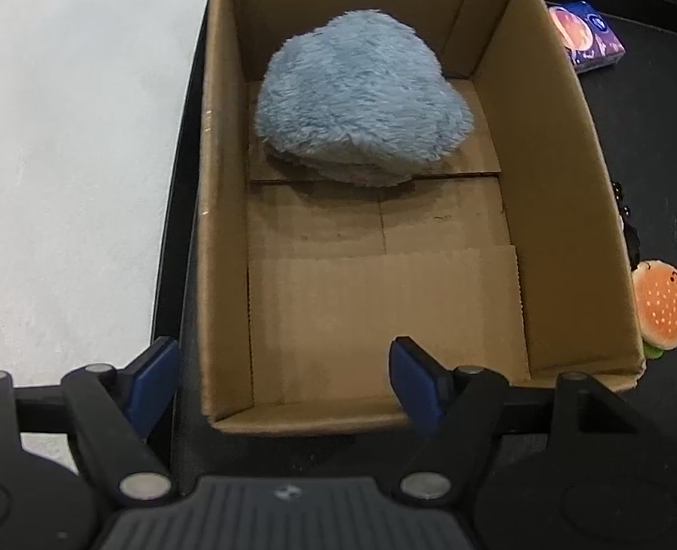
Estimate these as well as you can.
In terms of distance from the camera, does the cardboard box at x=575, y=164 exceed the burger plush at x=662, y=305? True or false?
false
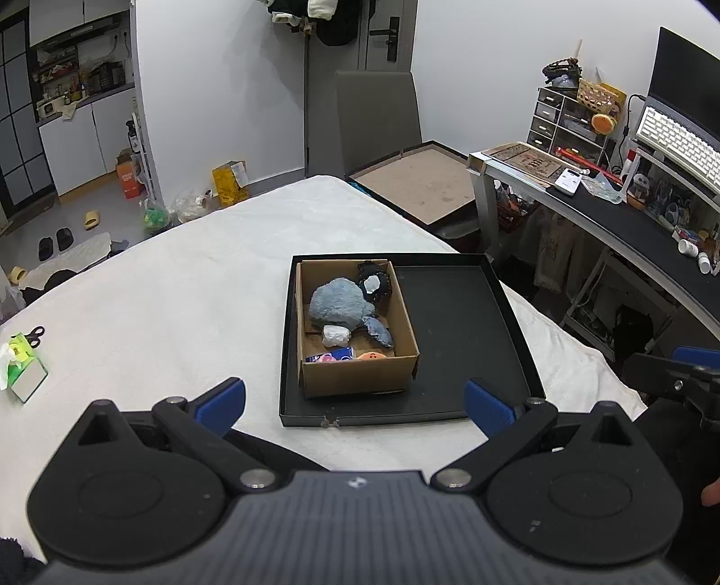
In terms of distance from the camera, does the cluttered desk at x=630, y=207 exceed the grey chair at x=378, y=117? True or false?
false
